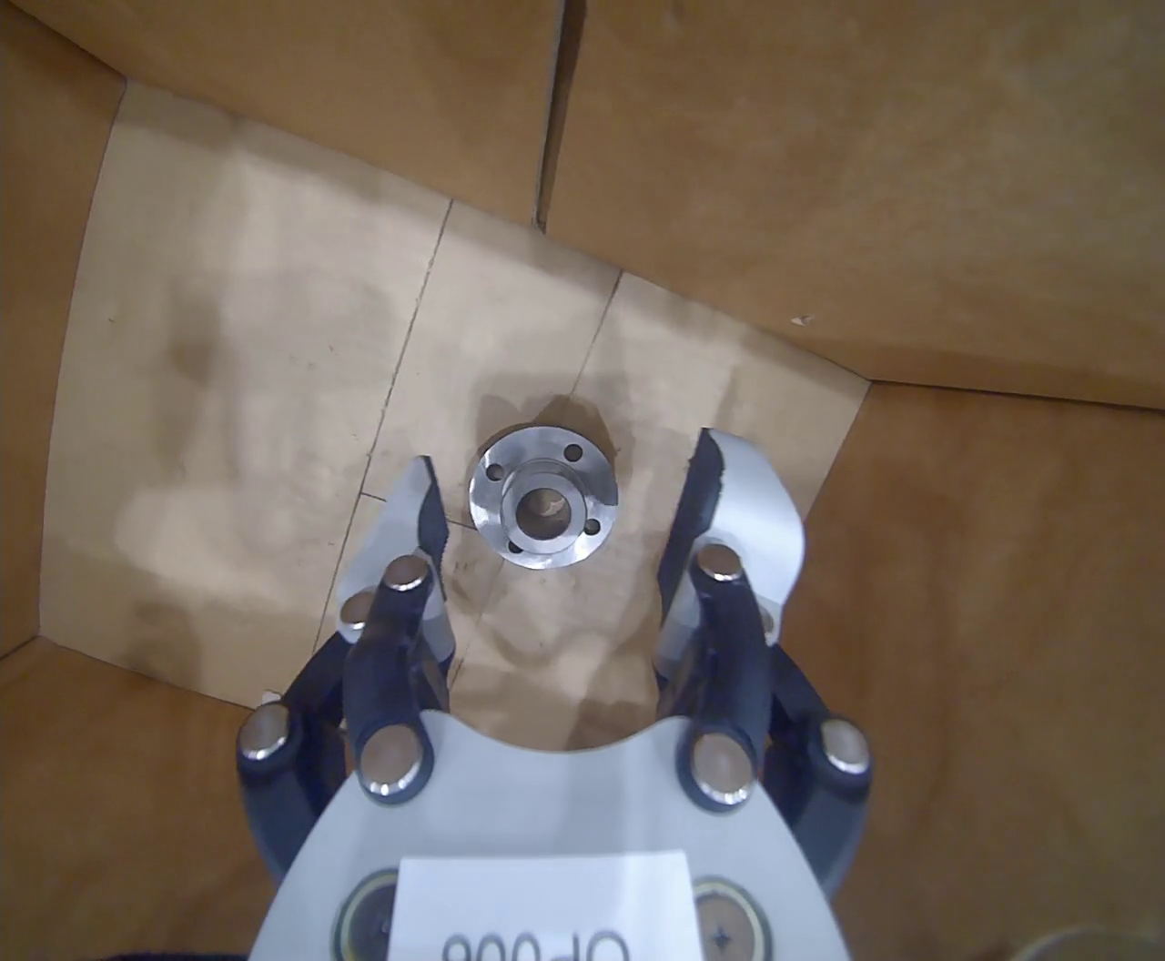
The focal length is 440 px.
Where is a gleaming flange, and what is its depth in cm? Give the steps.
Position in the image: (544, 506)
Endpoints: (492, 445), (596, 549)
Apparent span = √((596 − 492)² + (549 − 445)²) = 147 px
True span ≈ 5.4 cm
Distance from the camera = focal length × true span / apparent span = 440 × 5.4 / 147 = 16.2 cm
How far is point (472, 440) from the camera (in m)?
0.16
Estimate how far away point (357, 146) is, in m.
0.12
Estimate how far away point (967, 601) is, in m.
0.11
